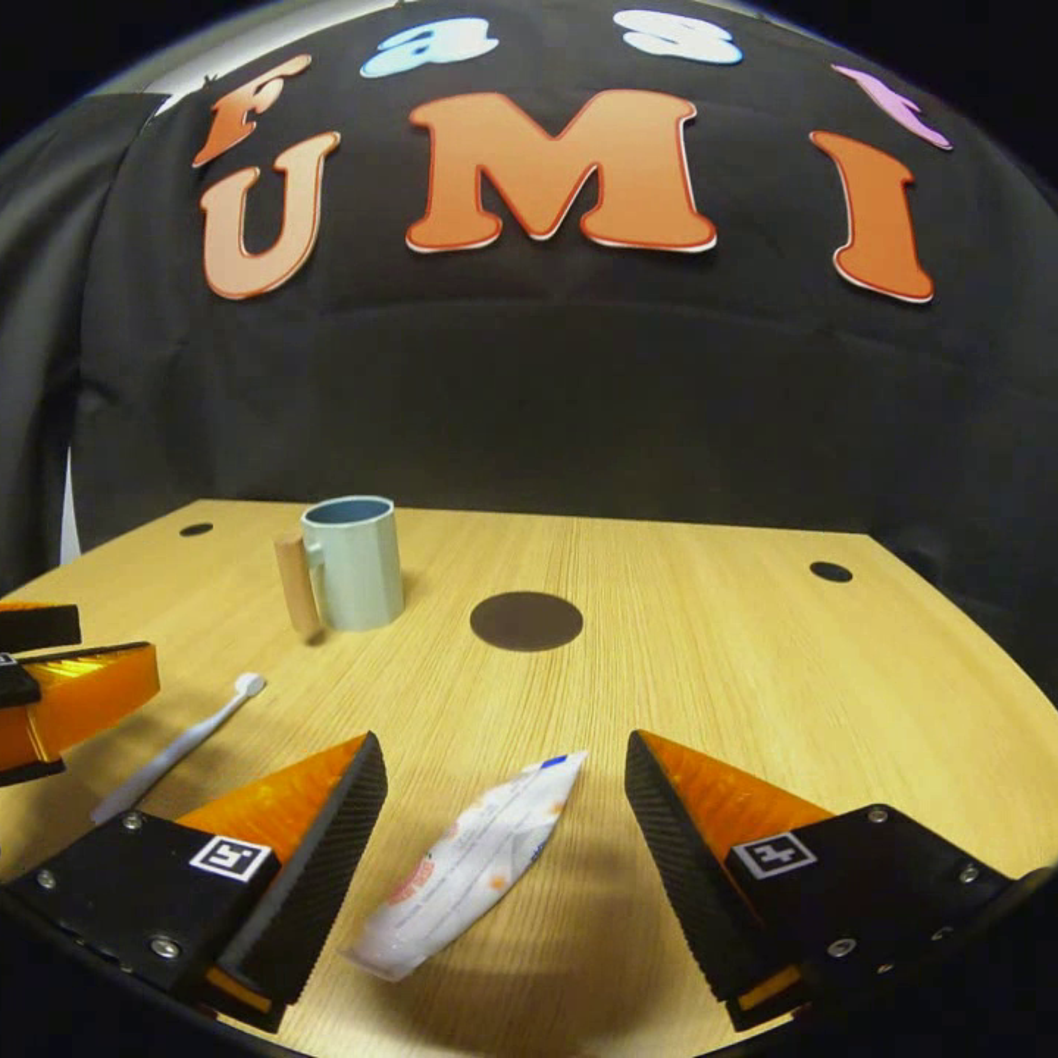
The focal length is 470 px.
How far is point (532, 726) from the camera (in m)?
0.229
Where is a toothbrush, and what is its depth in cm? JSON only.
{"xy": [256, 681], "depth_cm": 24.9}
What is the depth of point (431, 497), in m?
0.587
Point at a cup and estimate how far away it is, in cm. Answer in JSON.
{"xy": [341, 553], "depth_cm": 29.1}
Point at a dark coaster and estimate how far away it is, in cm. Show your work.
Location: (517, 619)
Edge pixels: (470, 622), (582, 622)
Apparent size = 582 - 470 = 112 px
Real size ~ 7.9 cm
Depth = focal length * real size / apparent size = 470 * 7.9 / 112 = 33.2 cm
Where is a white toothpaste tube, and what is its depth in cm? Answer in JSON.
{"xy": [472, 864], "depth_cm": 13.7}
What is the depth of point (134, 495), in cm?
58.7
